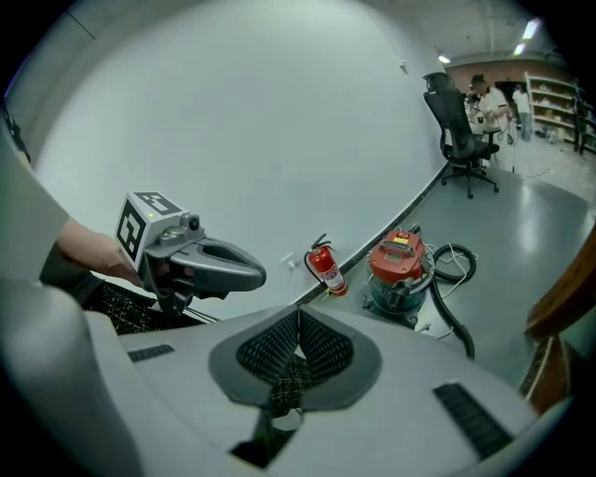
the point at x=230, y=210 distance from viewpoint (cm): 63
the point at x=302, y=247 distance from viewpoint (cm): 84
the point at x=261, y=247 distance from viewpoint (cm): 75
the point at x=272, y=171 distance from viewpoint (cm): 64
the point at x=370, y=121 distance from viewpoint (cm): 70
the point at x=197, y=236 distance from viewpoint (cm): 17
